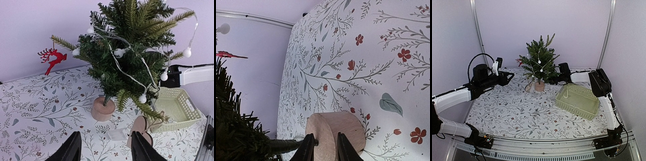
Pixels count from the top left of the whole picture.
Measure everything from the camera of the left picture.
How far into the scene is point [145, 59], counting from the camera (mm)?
188 mm.
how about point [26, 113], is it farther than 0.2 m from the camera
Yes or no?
Yes
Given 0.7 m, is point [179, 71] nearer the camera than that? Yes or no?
Yes
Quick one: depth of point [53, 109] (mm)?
Roughly 360 mm from the viewpoint.
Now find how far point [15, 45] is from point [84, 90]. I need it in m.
Around 0.347 m, point to point.
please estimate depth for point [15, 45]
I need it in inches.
Around 13.3 in.
